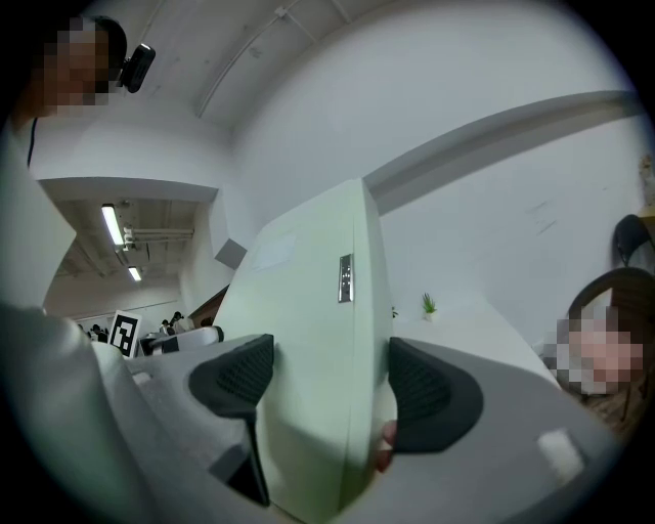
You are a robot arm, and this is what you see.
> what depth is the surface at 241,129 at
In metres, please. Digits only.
1.271
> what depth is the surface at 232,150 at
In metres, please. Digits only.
1.357
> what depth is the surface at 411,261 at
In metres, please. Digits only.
0.717
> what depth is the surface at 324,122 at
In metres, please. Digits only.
0.731
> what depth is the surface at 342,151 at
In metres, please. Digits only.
0.690
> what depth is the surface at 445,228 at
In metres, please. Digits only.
0.621
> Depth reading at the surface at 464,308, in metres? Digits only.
0.569
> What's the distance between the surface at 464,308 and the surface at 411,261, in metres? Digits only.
0.343
